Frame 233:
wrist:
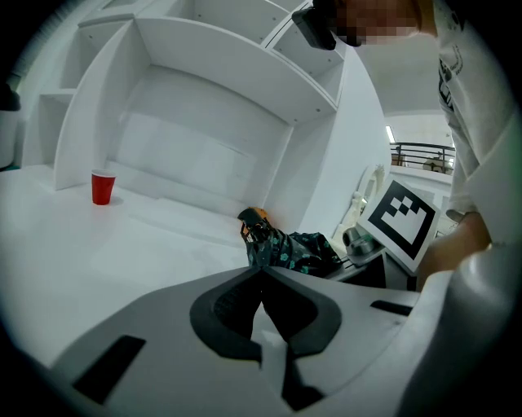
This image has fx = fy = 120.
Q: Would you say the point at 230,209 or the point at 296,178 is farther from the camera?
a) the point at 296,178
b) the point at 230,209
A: b
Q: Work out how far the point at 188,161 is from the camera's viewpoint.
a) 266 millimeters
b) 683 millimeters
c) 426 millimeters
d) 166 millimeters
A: c
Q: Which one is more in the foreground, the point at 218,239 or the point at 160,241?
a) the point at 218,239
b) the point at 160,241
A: b
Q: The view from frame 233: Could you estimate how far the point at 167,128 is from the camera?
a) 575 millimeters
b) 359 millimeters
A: b
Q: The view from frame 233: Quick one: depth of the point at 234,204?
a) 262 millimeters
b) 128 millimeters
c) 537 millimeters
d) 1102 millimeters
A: c
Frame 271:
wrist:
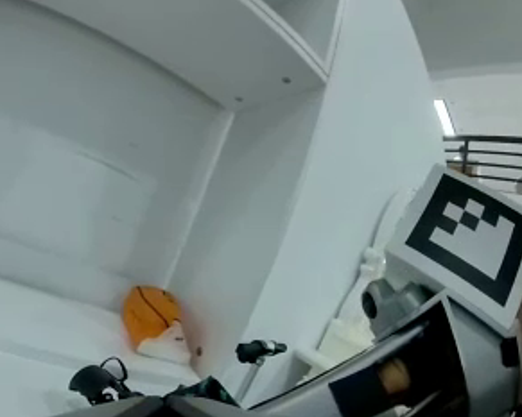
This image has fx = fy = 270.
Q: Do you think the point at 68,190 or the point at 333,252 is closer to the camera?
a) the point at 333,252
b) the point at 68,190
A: b
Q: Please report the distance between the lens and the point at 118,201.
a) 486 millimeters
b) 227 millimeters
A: a
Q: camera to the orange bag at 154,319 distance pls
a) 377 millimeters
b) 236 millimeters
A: a
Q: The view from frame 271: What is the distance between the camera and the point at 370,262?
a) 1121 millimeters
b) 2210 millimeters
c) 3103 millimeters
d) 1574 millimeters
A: a
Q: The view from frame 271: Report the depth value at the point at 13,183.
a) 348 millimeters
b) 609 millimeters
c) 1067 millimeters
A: a
